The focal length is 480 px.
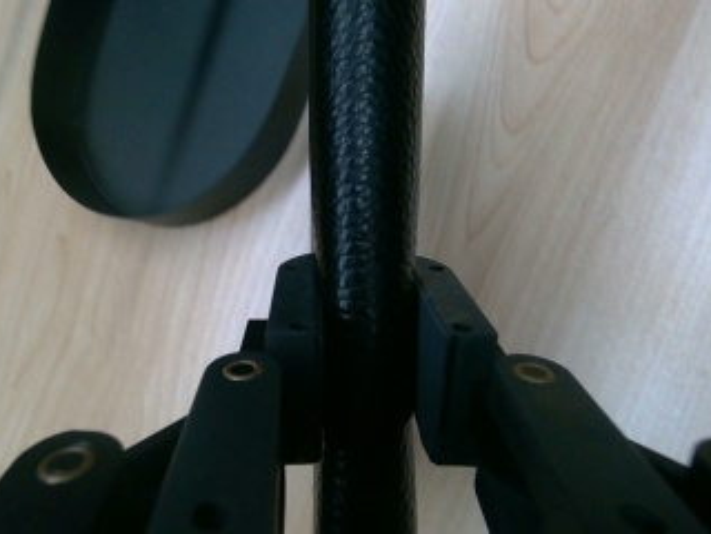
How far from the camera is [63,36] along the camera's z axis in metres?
0.26

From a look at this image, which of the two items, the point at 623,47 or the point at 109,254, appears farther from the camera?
the point at 109,254

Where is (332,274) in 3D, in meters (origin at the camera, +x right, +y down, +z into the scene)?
(-0.005, 0.001, 0.091)

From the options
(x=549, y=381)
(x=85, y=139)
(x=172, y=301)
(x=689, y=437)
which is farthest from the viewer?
(x=85, y=139)

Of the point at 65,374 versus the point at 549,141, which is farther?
the point at 65,374

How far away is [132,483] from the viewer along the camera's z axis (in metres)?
0.06

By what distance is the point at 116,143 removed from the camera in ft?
0.87

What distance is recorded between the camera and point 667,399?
0.18m

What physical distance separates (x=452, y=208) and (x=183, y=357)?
15.3 centimetres

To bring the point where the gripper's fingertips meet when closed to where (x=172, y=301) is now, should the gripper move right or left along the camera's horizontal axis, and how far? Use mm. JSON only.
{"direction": "left", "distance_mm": 97}

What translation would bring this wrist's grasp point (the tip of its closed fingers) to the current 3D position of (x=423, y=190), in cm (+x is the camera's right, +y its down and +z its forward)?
(2.9, -4.1, 10.1)

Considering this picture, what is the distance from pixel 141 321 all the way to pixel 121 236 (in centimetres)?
5.0

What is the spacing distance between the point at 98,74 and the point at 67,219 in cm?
8.7

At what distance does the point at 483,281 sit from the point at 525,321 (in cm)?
2.3

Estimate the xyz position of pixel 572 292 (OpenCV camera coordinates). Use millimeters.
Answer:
(84, 10, 196)

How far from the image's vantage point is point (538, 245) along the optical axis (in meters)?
0.20

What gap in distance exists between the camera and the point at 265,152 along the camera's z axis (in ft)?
0.72

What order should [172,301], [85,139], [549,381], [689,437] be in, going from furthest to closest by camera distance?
[85,139] > [172,301] > [689,437] > [549,381]

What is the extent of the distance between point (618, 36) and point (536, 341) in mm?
123

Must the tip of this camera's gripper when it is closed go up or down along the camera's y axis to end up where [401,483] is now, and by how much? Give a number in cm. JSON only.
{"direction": "down", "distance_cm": 3.4}

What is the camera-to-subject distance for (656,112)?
0.19 metres

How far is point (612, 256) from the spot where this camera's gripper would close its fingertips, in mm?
126

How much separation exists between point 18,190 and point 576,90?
31.5 cm

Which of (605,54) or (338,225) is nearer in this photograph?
(338,225)

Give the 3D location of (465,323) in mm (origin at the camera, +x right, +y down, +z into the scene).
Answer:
(18, 9, 81)

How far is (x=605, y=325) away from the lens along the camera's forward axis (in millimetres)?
192

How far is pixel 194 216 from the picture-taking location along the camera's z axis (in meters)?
0.23
